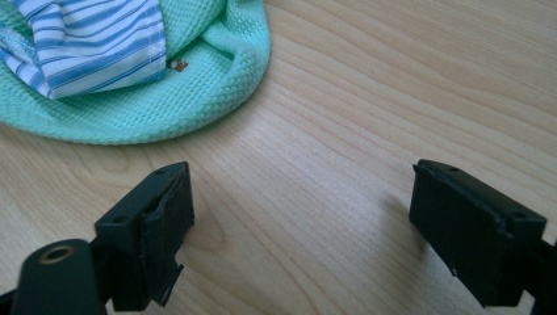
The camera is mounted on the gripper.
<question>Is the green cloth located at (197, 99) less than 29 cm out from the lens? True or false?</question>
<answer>True</answer>
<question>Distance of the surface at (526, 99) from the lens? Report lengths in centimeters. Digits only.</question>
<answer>13.0</answer>
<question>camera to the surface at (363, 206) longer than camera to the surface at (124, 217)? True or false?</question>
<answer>True</answer>
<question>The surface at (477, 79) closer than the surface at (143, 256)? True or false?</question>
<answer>False</answer>
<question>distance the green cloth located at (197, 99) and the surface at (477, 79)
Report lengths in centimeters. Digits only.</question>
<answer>13.2</answer>
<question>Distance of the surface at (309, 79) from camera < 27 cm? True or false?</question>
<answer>True</answer>
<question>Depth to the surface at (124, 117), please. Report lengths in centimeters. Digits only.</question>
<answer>12.2</answer>
